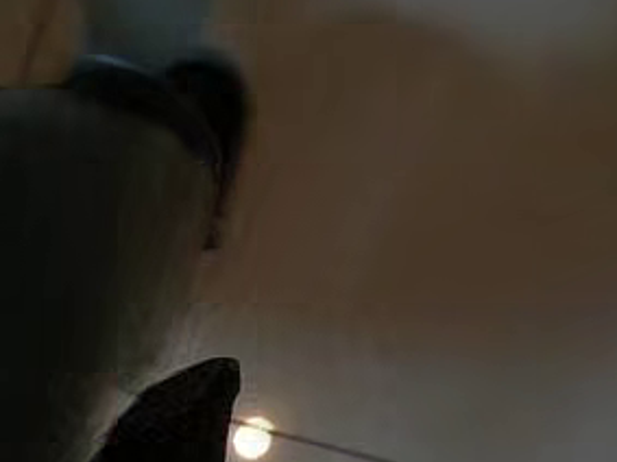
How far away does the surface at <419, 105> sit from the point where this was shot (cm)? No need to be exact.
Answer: Approx. 60 cm
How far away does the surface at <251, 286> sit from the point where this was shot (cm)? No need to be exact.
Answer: Approx. 63 cm
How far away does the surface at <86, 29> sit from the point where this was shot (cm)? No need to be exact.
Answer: Approx. 58 cm
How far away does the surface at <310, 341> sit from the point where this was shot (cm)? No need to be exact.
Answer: Approx. 65 cm
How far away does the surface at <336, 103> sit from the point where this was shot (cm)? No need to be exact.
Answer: Approx. 60 cm
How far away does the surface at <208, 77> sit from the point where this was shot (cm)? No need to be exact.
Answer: Approx. 59 cm
